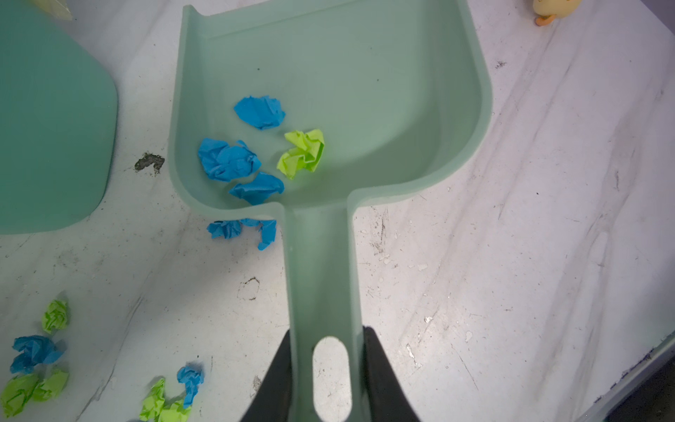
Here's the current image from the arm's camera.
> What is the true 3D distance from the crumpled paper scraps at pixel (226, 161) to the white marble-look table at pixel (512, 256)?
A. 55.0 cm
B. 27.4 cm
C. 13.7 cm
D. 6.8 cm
B
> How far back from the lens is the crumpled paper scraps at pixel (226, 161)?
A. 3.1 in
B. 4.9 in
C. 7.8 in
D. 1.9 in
B
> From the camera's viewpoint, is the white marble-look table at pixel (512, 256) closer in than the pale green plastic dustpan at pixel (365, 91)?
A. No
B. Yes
A
